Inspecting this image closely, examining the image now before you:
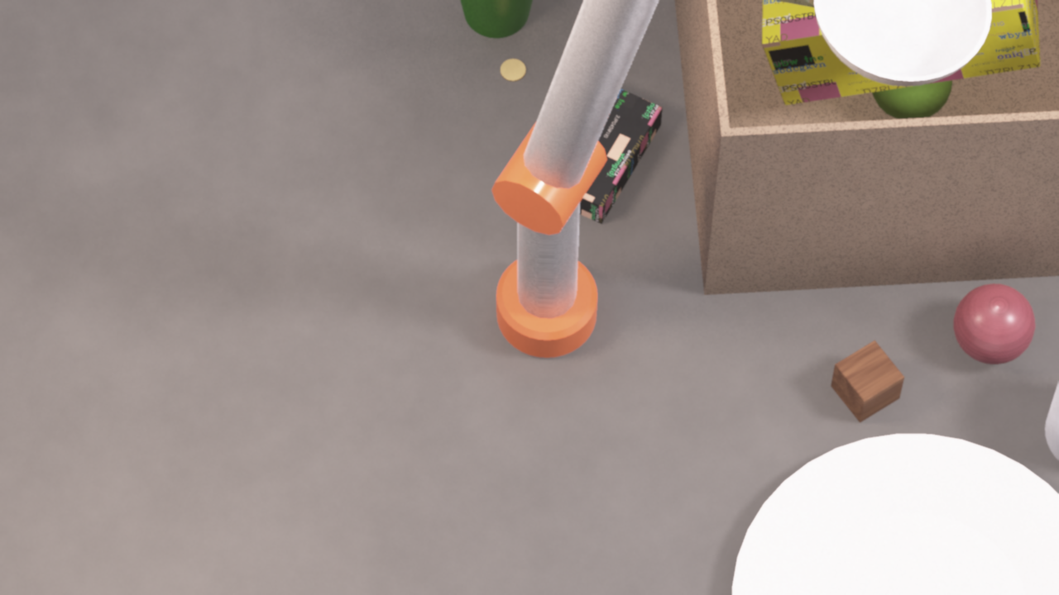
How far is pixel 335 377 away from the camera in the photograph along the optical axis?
2376 mm

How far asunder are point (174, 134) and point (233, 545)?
332mm

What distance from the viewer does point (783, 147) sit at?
2233mm

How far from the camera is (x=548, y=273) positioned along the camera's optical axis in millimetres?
2303

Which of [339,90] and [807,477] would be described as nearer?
[807,477]

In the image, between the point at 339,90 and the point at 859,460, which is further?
the point at 339,90

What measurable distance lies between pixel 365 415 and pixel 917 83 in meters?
0.45

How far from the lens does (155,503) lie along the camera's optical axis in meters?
2.33

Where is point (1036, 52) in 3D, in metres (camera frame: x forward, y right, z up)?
(2.371, 0.355, 0.172)

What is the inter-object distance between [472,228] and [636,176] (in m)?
0.13

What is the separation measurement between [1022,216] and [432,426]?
43.4 cm

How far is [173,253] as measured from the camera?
7.949 ft

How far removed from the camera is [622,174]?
7.964ft

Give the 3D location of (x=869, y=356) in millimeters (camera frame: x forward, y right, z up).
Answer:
(2348, 236, -41)

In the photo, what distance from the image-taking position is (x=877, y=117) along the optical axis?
2476mm

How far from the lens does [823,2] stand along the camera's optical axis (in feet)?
7.62
